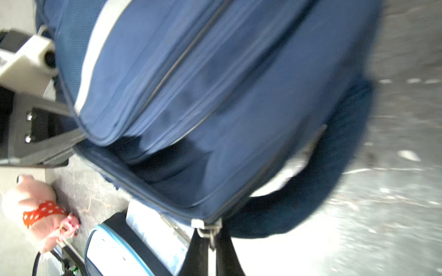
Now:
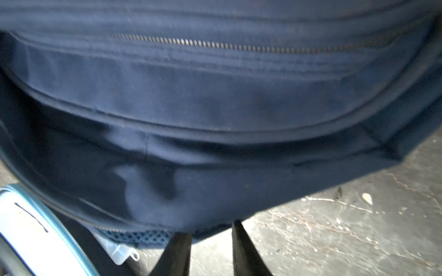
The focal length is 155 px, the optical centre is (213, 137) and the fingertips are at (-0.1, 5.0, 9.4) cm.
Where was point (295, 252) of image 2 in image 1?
[349, 238]
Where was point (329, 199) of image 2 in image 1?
[363, 169]
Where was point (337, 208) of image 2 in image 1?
[377, 176]
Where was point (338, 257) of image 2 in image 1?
[404, 233]
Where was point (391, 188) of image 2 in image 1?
[432, 136]
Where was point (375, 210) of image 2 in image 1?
[426, 167]
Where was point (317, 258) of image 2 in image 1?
[378, 240]
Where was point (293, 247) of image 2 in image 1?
[344, 233]
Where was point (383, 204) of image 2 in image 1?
[433, 157]
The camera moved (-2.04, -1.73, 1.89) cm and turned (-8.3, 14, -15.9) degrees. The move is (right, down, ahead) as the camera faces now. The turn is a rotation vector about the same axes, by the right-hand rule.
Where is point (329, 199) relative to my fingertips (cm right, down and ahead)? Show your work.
In image 1: (363, 169)
Lens distortion: small
Without the rotation = (363, 169) rotated by (8.3, -14, 15.9) degrees = (292, 171)
Disparity in x = 292 - 329 = -37 px
Pixels from centre = 292 - 213 = 79 px
Depth = (focal length * move right - pixels from centre * move ahead) / disparity = (155 * (-2.04) - 79 * 1.89) / (-37) = (-316.2 - 149.31) / (-37) = -465.51 / (-37) = 12.6 cm
Right of the camera ~ 9.5 cm
Down from the camera ~ 4.8 cm
From the fingertips = (right, down, depth) - fingertips = (9.5, 4.8, 12.6) - (-0.1, 5.0, 9.4) = (9.6, -0.2, 3.2) cm
Between the fingers? no
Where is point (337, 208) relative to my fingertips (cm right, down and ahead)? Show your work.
In image 1: (377, 176)
Lens distortion: small
Without the rotation = (377, 176) rotated by (8.3, -14, 15.9) degrees = (299, 178)
Disparity in x = 299 - 337 = -38 px
Pixels from centre = 299 - 213 = 86 px
Depth = (focal length * move right - pixels from centre * move ahead) / disparity = (155 * (-2.04) - 86 * 1.89) / (-38) = (-316.2 - 162.54) / (-38) = -478.74 / (-38) = 12.6 cm
Right of the camera ~ 10.2 cm
Down from the camera ~ 5.5 cm
From the fingertips = (right, down, depth) - fingertips = (10.2, 5.5, 12.6) - (-0.1, 5.0, 9.4) = (10.3, 0.5, 3.2) cm
Between the fingers? no
